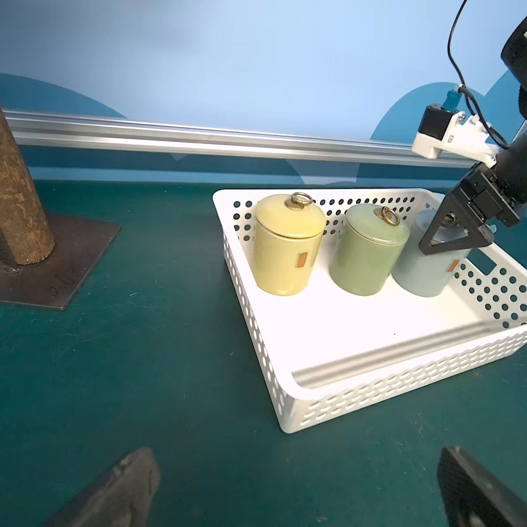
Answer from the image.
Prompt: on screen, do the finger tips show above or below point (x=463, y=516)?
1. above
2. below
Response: 1

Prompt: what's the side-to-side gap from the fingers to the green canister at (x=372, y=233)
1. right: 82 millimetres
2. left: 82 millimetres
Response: 1

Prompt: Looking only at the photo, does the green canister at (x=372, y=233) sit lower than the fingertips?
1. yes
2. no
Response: 2

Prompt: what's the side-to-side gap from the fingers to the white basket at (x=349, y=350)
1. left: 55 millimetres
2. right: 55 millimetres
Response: 2

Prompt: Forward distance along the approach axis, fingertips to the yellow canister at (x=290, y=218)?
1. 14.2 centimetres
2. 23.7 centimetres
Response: 2

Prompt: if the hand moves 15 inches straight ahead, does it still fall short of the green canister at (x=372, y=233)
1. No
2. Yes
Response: 1

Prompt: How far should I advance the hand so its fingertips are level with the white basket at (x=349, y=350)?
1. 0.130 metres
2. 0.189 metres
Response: 2

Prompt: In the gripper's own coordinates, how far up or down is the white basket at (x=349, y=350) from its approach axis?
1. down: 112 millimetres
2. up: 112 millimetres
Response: 1

